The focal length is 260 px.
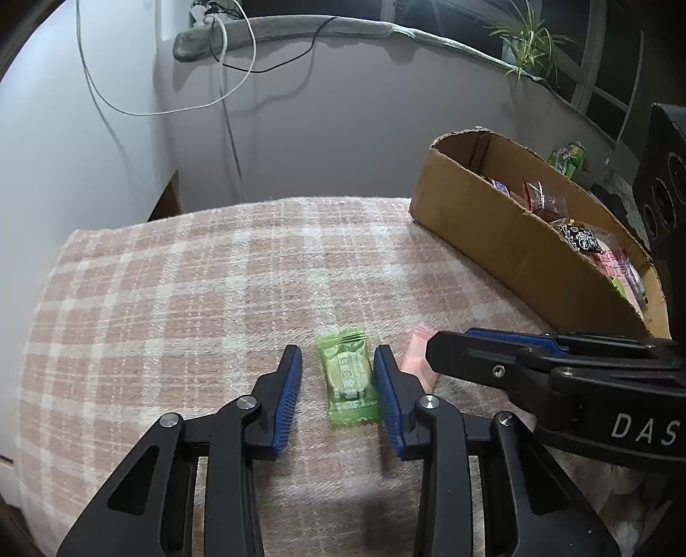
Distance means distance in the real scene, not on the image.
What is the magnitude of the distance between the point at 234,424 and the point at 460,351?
0.09 m

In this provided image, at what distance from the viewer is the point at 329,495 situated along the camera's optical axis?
0.279 ft

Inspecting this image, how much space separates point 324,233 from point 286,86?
44.0cm

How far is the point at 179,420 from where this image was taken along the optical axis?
0.211ft

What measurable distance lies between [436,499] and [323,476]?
6.6 cm

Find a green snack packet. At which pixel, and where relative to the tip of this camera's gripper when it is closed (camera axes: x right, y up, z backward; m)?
(347, 377), offset (0.005, -0.009, 0.012)

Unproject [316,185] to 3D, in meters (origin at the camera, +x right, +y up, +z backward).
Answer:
(-0.055, 0.243, -0.613)

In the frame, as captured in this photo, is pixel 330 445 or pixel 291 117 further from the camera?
pixel 291 117

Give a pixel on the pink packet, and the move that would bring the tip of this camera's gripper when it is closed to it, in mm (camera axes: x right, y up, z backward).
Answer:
(418, 343), offset (42, 4, -1)

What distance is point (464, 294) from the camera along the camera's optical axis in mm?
157

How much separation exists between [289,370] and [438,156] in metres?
0.15

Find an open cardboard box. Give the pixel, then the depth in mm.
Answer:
(493,232), 143 mm

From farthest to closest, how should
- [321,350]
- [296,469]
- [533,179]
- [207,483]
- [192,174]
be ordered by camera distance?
1. [192,174]
2. [533,179]
3. [321,350]
4. [296,469]
5. [207,483]

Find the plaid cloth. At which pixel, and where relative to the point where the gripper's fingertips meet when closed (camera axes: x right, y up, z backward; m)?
[215, 279], offset (-0.074, 0.038, -0.017)

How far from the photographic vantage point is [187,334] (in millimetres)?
124

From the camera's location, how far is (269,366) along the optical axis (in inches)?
4.72

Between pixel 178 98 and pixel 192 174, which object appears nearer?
pixel 178 98

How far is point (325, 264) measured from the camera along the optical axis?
16.1 centimetres

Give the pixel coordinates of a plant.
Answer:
(528,43)

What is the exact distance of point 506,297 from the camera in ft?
0.52

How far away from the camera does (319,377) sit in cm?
11.9

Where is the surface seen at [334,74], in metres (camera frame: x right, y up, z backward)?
(-0.009, 0.422, -0.406)
